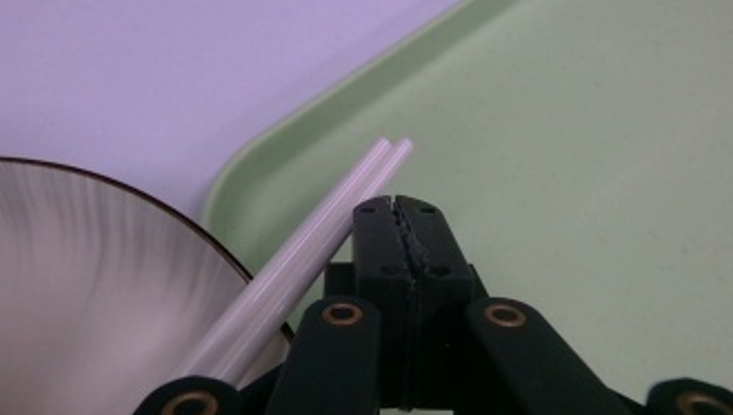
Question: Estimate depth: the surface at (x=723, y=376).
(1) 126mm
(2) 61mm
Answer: 1

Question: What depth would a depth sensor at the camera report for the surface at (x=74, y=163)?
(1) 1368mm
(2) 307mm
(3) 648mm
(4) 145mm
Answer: 4

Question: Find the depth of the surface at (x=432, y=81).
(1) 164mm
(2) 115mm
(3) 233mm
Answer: 1

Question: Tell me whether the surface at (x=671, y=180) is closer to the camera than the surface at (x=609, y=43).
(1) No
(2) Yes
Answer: 2

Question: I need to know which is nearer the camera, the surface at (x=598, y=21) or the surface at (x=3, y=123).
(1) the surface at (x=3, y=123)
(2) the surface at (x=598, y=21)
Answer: 1

